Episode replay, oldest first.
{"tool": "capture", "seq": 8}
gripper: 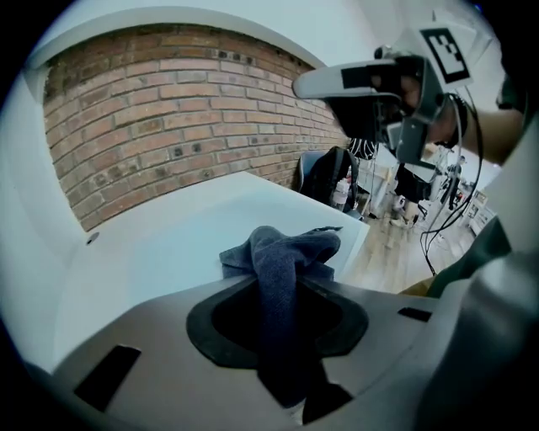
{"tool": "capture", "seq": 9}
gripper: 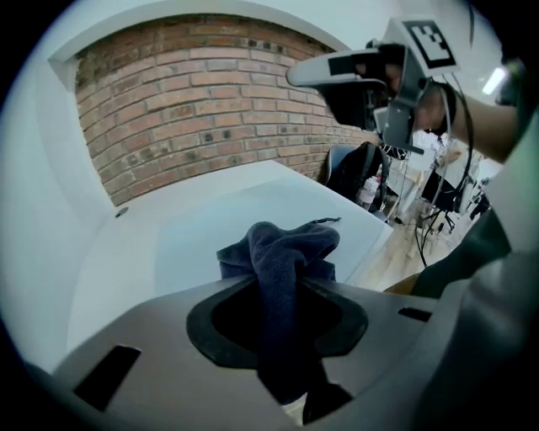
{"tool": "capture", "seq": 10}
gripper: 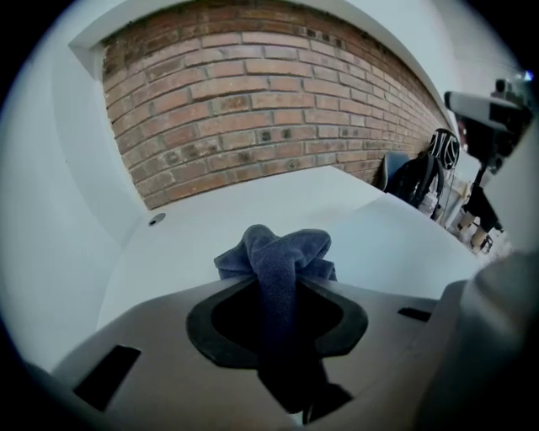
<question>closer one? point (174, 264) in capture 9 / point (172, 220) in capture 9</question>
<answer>point (174, 264) in capture 9</answer>
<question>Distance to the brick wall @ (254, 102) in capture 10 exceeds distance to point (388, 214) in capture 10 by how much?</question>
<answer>75 mm</answer>
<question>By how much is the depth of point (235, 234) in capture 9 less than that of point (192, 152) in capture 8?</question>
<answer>195 mm</answer>
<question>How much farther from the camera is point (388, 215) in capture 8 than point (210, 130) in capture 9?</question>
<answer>1188 mm</answer>
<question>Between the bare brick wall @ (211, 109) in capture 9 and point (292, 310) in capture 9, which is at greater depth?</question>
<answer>the bare brick wall @ (211, 109) in capture 9</answer>
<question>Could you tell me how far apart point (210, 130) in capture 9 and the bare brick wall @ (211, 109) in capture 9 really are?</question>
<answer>85 mm</answer>
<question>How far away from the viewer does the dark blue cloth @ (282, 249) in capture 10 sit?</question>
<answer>110 mm</answer>
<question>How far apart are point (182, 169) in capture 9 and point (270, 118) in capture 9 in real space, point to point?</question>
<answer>464 mm</answer>
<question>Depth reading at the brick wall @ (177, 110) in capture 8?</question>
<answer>326 mm</answer>
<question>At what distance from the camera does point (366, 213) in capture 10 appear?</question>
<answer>263 mm</answer>
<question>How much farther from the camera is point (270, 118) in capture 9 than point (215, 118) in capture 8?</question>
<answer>86 mm</answer>
